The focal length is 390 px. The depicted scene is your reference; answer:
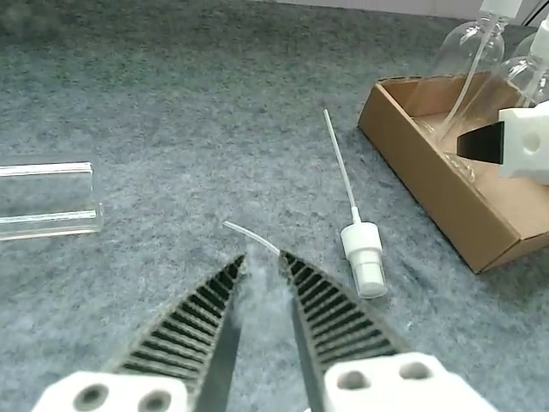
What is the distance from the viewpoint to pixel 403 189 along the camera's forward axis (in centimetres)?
29.3

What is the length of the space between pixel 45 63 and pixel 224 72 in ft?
0.447

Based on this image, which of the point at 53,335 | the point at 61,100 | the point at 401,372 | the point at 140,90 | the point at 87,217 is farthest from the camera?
the point at 140,90

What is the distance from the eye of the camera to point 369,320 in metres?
0.096

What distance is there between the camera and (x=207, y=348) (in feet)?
0.298

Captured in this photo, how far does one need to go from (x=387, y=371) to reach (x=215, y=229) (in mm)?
166

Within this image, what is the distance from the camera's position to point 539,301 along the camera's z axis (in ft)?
0.835

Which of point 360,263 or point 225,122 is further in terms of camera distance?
point 225,122

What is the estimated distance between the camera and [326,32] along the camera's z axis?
0.422 metres

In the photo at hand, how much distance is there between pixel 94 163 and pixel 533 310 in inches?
11.58

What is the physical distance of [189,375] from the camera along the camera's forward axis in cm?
8.2

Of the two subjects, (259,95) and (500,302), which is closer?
(500,302)

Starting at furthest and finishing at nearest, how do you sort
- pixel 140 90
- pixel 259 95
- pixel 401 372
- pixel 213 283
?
pixel 259 95 > pixel 140 90 > pixel 213 283 > pixel 401 372

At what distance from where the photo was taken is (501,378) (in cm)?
21.4

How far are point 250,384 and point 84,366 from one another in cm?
7.5

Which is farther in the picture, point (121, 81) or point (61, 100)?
point (121, 81)

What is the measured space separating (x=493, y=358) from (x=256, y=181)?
17.7 centimetres

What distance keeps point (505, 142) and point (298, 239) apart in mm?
128

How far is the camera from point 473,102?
0.290 m

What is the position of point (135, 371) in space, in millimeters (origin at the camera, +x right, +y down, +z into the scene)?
(-29, 35, 82)

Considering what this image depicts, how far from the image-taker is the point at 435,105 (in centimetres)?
33.3

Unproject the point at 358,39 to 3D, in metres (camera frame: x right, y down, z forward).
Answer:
(0.092, -0.184, 0.429)

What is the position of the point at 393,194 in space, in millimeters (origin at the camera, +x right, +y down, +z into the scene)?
(88, -9, 286)
